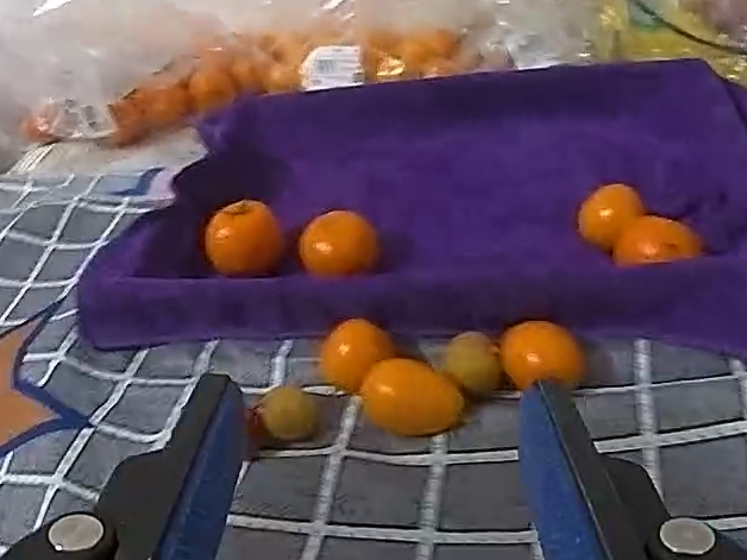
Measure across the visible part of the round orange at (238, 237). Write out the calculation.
True size ≈ 4.4 cm
Opposite edges: (203, 237), (283, 237)
Apparent size = 283 - 203 = 80 px
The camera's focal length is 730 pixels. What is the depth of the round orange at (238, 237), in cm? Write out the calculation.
Distance from the camera = focal length × true size / apparent size = 730 × 4.4 / 80 = 40.2 cm
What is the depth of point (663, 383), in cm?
28.4
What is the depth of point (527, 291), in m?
0.313
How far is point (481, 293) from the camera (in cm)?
31.8
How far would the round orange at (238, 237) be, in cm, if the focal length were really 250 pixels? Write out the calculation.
Distance from the camera = focal length × true size / apparent size = 250 × 4.4 / 80 = 13.8 cm
